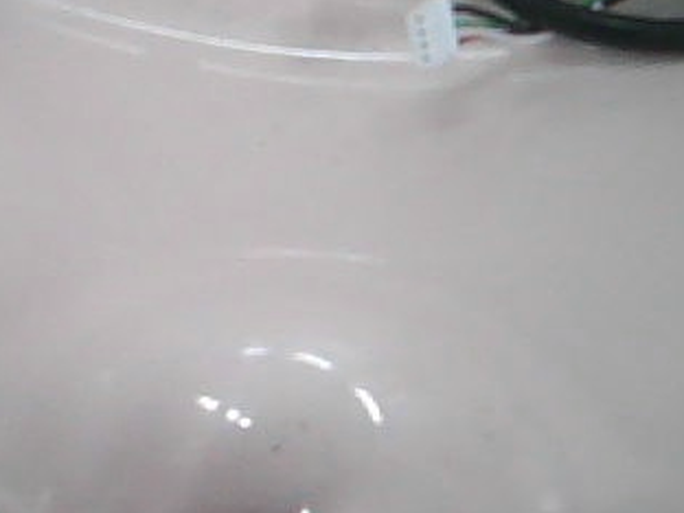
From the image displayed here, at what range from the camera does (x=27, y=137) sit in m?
0.114

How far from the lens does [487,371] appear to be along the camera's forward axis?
0.114m

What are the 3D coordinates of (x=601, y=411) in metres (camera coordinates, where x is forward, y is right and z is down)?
(0.113, 0.027, 0.016)

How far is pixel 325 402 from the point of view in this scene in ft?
0.374

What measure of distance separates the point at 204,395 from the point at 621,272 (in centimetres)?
4.5

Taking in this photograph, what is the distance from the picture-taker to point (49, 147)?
115mm

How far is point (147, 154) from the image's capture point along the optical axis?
0.119 meters

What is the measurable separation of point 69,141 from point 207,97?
0.017 m

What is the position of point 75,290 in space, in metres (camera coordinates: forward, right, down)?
(0.112, -0.028, 0.004)

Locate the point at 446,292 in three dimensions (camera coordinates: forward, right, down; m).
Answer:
(0.117, 0.011, 0.004)

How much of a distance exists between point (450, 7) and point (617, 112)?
21 mm

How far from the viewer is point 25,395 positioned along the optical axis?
10.9 cm

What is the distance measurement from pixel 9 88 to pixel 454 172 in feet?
0.162

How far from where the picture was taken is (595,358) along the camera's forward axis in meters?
0.113

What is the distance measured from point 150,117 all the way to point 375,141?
0.084ft

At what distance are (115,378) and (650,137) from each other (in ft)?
0.204

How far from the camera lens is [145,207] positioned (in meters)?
0.118

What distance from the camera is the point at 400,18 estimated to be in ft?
0.401
